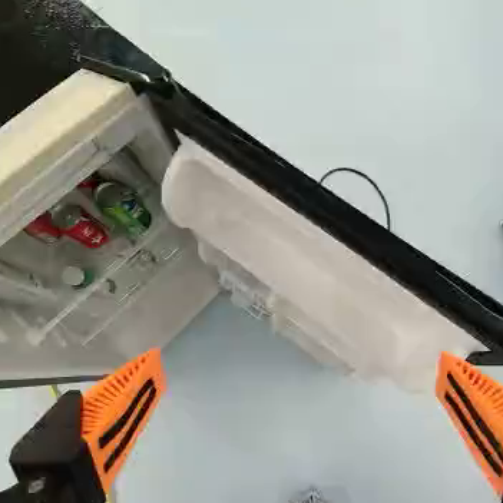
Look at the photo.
### Does the right half of the photo contain more or less of the green can located at (119, 202) than the left half?
less

### Hooking the red can located at (68, 217) and towing it leftward across the picture would take it which way, toward the centre or away from the centre?
away from the centre

### To slide the green can located at (119, 202) toward the centre of the photo, which side of it should I push, right or left?
left

